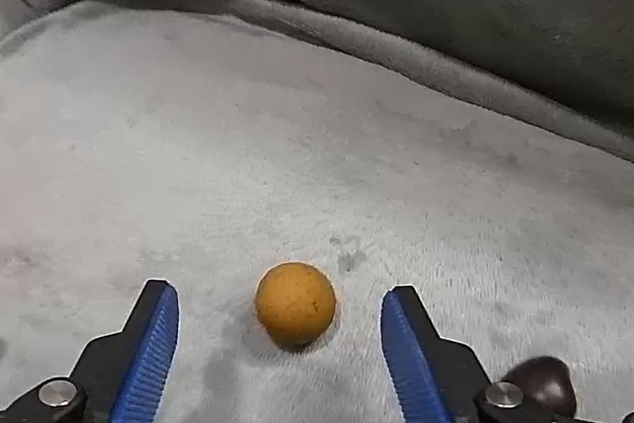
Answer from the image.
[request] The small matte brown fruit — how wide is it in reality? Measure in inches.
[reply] A gripper closing on the small matte brown fruit needs an opening of about 0.9 inches.
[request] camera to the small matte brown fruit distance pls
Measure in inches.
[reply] Looking through the camera, the small matte brown fruit is about 5.5 inches away.
